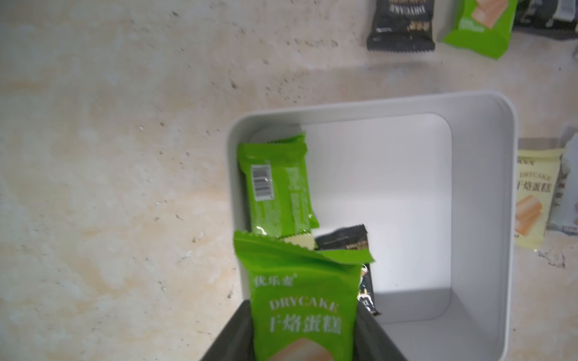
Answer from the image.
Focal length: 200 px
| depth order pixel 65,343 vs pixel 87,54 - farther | pixel 65,343 |
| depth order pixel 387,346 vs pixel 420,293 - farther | pixel 420,293 |
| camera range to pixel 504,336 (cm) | 13 |
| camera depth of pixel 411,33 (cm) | 16 |
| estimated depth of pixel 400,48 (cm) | 16 |
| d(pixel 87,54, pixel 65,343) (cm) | 25 |
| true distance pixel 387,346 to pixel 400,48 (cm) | 19 |
